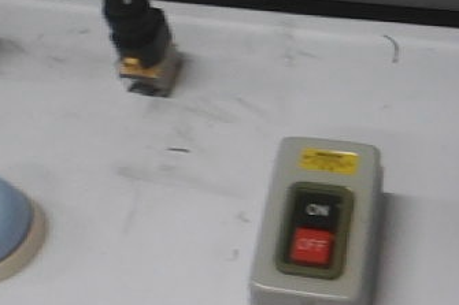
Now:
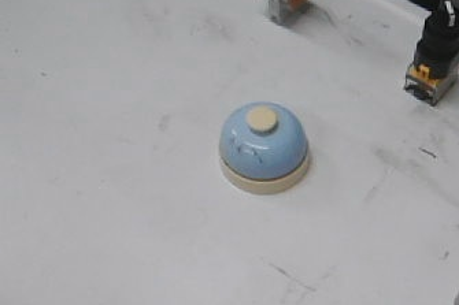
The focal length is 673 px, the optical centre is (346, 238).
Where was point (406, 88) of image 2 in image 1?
[130, 89]
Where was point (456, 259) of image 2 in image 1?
[248, 253]
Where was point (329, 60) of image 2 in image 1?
[32, 93]
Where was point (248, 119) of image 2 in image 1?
out of view
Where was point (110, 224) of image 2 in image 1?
out of view
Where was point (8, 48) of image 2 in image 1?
out of view
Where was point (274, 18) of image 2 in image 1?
out of view
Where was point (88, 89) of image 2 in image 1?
out of view
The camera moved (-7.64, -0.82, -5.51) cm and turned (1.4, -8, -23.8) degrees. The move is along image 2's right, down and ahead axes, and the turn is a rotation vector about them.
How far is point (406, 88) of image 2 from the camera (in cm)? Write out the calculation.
In image 1: (130, 89)
Lens distortion: small
With the camera's turn undone = (130, 89) rotated by (-1.4, 8, 23.8) degrees = (300, 56)
Shift in x = 300 - 406 = -106 px
Pixels from centre = 300 - 346 = -46 px
Depth = (focal length * move right - pixels from centre * move ahead) / shift = (673 * (-7.64) - (-46) * (-5.51)) / (-106) = (-5141.72 - 253.46) / (-106) = -5395.18 / (-106) = 50.9 cm
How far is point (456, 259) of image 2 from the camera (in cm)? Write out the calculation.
In image 1: (248, 253)
Lens distortion: small
With the camera's turn undone = (248, 253) rotated by (-1.4, 8, 23.8) degrees = (339, 247)
Shift in x = 339 - 456 = -117 px
Pixels from centre = 339 - 346 = -7 px
Depth = (focal length * move right - pixels from centre * move ahead) / shift = (673 * (-7.64) - (-7) * (-5.51)) / (-117) = (-5141.72 - 38.57) / (-117) = -5180.29 / (-117) = 44.3 cm
